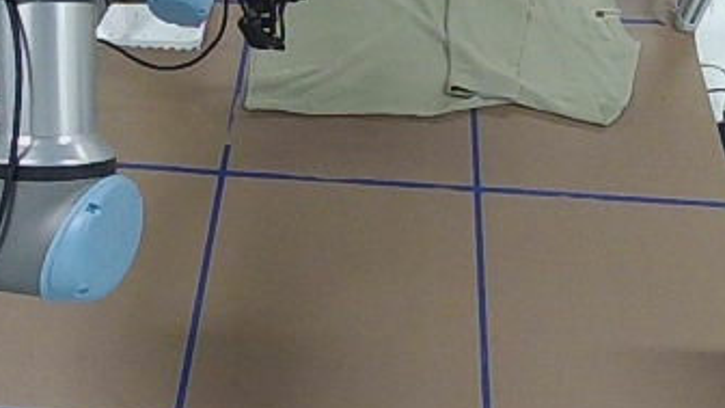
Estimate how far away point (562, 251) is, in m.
1.176
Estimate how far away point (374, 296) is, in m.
1.127
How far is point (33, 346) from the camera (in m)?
1.085
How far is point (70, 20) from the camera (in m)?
0.664
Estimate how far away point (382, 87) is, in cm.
135.3
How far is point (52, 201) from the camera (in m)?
0.670
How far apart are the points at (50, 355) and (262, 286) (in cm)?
29.9
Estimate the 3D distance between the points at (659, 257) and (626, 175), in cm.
15.2
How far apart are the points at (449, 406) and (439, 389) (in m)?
0.026
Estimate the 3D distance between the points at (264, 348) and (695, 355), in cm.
58.4
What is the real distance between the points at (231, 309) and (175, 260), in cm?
11.8
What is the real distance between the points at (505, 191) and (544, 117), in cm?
17.0
